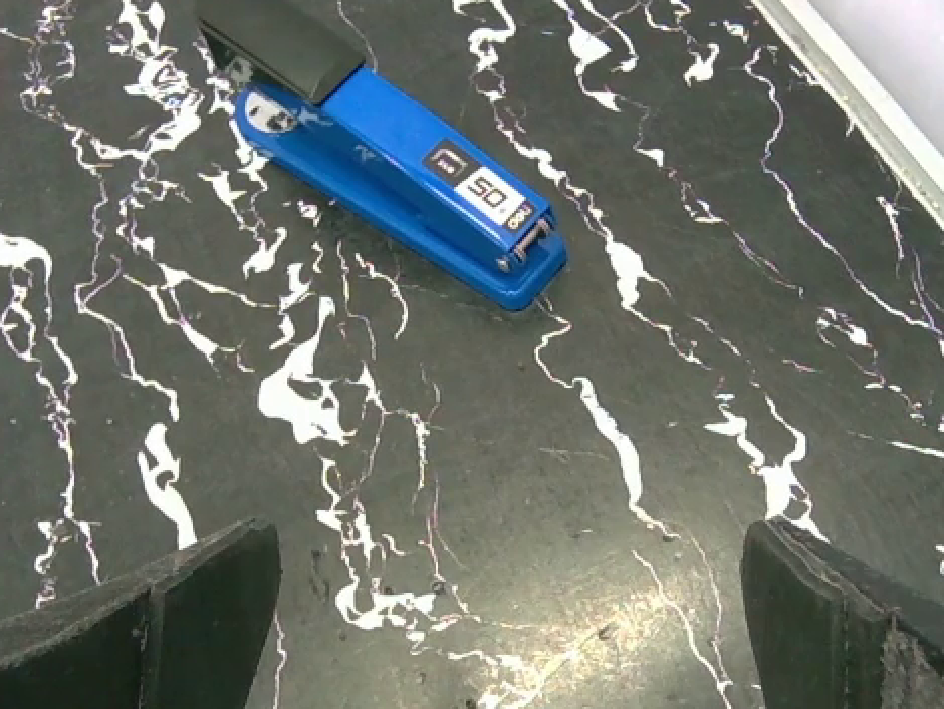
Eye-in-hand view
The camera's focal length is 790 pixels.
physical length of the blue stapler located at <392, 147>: 150 mm
